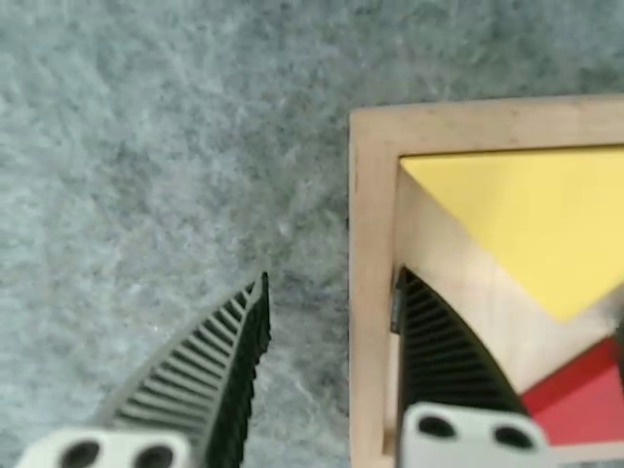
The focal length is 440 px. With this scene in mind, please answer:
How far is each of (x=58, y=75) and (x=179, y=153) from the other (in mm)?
29

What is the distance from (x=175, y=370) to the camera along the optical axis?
87mm

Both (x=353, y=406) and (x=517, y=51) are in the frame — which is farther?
(x=353, y=406)

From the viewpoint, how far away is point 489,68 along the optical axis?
0.097 m

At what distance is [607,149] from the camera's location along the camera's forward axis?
0.337 ft

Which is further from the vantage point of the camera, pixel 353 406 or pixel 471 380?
pixel 353 406

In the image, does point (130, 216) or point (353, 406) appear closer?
point (130, 216)

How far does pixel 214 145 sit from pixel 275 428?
3.65 inches

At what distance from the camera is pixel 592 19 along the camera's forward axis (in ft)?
0.307

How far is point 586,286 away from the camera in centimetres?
12.1

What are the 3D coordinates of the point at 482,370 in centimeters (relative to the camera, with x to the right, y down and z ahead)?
(3.4, 2.7, 8.7)

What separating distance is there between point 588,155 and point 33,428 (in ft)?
0.575

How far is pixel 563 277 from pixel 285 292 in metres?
0.075

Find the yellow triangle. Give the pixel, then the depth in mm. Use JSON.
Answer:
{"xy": [518, 211], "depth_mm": 109}

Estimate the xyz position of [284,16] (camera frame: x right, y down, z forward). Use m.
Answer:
(-0.005, -0.045, 0.091)

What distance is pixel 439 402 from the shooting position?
8.1 centimetres

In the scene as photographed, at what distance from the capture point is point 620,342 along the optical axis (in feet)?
0.425

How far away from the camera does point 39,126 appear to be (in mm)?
99
